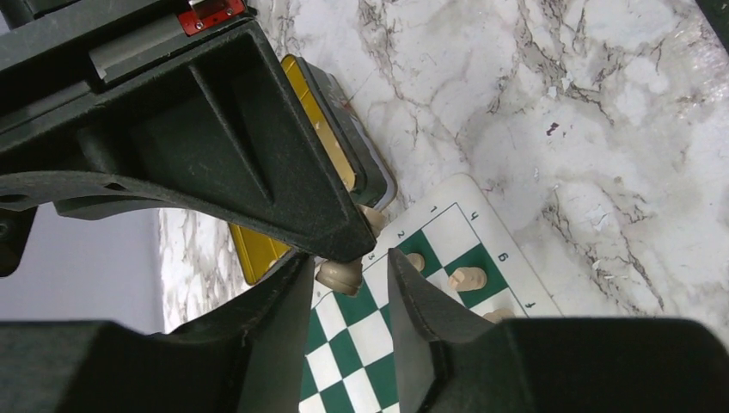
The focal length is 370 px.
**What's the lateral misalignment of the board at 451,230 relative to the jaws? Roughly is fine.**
0.07 m right

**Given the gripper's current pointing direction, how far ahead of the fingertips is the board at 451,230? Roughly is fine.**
0.09 m

